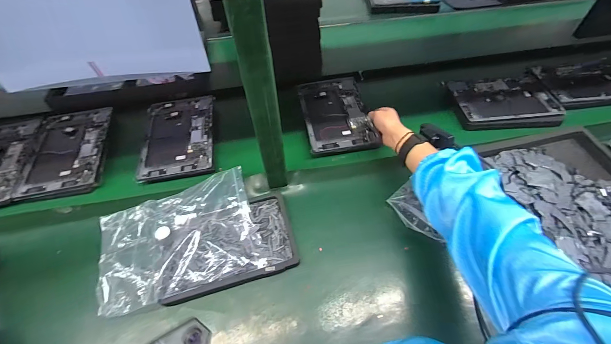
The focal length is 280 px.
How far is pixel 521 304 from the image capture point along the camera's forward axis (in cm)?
27.6

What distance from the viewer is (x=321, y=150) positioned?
25.51 inches

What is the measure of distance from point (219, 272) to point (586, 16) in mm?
1299

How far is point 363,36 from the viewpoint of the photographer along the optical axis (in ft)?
4.533

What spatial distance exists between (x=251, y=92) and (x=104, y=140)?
1.677 ft

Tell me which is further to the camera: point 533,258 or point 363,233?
point 363,233

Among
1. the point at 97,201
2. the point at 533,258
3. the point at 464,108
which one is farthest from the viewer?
the point at 464,108

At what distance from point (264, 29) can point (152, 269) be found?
0.431m

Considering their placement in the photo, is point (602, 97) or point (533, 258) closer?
point (533, 258)

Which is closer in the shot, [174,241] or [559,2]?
[174,241]

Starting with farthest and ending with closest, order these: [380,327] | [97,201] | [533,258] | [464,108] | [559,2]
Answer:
1. [559,2]
2. [464,108]
3. [97,201]
4. [380,327]
5. [533,258]

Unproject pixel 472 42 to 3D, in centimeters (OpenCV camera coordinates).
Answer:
(75.0, -58.5, 123.7)

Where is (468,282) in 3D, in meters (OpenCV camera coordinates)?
(0.229, 0.156, 0.388)

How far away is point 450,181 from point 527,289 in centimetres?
17.8

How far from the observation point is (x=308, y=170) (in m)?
0.682

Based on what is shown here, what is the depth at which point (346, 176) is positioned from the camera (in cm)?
67.7

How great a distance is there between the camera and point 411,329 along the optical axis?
1.466ft

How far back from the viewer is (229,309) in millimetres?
470

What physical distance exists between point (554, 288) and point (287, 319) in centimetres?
36.0

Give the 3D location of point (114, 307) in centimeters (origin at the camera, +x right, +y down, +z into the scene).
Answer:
(-31.7, 22.4, 45.6)

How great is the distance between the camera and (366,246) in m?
0.659

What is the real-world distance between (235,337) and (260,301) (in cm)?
6.5

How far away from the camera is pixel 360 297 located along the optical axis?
1.569ft
